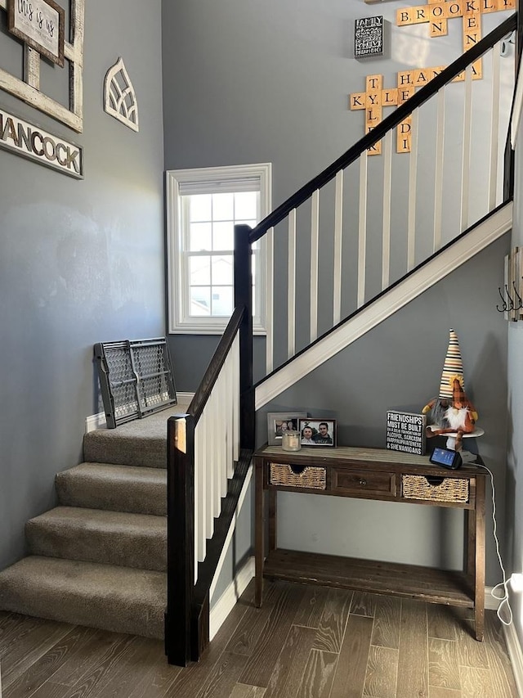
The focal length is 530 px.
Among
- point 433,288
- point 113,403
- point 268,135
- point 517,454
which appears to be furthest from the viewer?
point 268,135

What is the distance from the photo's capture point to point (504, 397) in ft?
8.54

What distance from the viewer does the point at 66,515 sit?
2951 millimetres

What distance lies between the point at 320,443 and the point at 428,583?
2.77 feet

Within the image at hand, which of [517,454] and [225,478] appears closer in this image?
[517,454]

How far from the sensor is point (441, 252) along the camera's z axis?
2.61m

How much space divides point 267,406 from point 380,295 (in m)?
0.87

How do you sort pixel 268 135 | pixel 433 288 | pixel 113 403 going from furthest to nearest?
pixel 268 135 → pixel 113 403 → pixel 433 288

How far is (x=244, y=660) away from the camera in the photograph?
2283mm

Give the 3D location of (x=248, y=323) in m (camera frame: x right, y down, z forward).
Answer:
(-0.07, -0.14, 2.98)

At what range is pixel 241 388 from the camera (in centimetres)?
298

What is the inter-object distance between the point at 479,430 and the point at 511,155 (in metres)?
1.37

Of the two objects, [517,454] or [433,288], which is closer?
[517,454]

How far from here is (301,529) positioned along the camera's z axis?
3035 millimetres

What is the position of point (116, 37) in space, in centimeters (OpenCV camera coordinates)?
(-102, -218, 373)

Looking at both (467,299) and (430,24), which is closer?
(467,299)

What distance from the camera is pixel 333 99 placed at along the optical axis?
400 cm

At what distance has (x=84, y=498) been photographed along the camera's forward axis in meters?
3.08

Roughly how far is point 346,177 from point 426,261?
1542 mm

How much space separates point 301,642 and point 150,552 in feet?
2.79

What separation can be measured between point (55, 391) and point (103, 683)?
1.59 meters

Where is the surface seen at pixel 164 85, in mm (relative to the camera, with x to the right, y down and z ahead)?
(-797, -2165, 4371)

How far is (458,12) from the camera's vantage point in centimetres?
375
